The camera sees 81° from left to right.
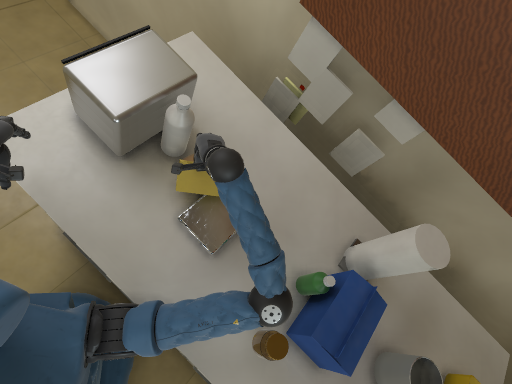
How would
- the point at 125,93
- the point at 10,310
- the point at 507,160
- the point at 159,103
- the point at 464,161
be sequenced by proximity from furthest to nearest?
the point at 464,161
the point at 507,160
the point at 159,103
the point at 125,93
the point at 10,310

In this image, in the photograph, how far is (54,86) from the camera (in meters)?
1.73

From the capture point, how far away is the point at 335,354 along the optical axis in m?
0.67

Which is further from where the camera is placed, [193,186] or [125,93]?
[193,186]

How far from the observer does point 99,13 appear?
5.996 feet

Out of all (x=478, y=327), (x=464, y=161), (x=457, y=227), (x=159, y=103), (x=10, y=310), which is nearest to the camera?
(x=10, y=310)

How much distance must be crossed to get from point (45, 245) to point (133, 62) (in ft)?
3.83

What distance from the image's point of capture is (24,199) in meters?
1.48

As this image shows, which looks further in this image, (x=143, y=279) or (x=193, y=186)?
(x=193, y=186)

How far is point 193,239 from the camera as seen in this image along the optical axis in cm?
80.0

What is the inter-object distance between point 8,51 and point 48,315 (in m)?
1.88

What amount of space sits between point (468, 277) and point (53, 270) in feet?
6.13

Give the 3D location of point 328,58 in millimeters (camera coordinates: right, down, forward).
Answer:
(230, -423, 945)

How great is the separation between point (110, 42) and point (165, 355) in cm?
137.4

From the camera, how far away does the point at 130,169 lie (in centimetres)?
80.7

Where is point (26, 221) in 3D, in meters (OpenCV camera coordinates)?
(-1.113, 0.143, 1.448)

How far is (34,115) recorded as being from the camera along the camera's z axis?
0.77 meters

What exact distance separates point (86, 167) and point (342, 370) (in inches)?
31.41

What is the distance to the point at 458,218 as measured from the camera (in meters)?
1.12

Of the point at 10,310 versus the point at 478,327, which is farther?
the point at 478,327

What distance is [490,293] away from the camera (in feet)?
4.08

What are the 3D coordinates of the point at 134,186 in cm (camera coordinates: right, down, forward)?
(-32.3, -1.5, 79.4)

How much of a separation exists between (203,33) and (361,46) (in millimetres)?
822
